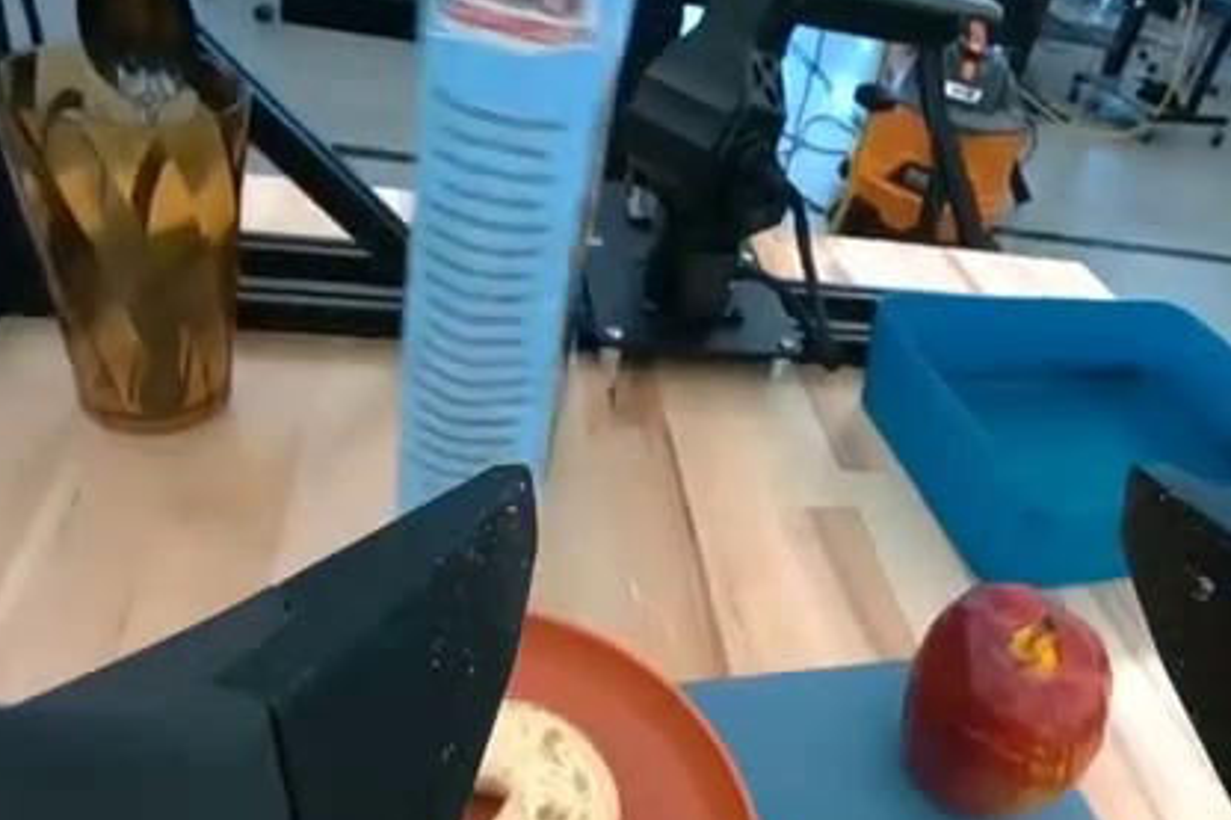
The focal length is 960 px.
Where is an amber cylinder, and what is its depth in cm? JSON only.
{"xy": [122, 167], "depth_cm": 37.6}
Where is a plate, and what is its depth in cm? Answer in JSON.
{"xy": [687, 818], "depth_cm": 32.3}
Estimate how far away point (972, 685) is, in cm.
33.6
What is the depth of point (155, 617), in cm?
36.4
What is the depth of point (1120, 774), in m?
0.407
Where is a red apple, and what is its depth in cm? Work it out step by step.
Position in the image: (1010, 673)
Opposite edges: (906, 700), (1108, 700)
Apparent size = 1108 - 906 = 202 px
True size ~ 7.1 cm
Distance from the camera = focal length * true size / apparent size = 960 * 7.1 / 202 = 33.7 cm
